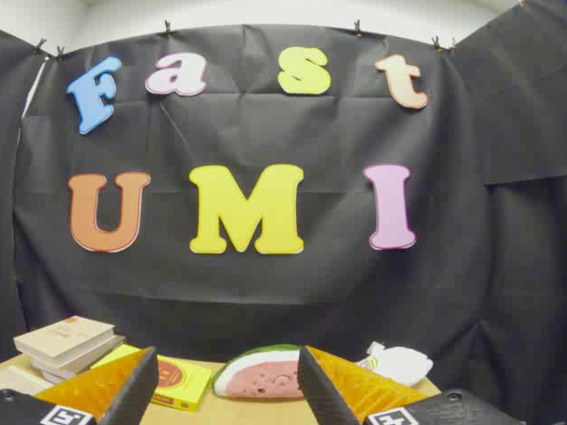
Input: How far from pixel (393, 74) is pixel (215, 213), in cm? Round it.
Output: 90 centimeters
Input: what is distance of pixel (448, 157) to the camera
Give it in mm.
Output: 911 millimeters
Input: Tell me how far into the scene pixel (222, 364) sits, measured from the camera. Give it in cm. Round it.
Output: 68 centimeters
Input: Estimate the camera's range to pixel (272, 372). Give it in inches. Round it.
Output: 21 inches
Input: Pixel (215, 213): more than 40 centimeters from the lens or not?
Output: yes
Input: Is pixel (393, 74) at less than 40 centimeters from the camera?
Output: no
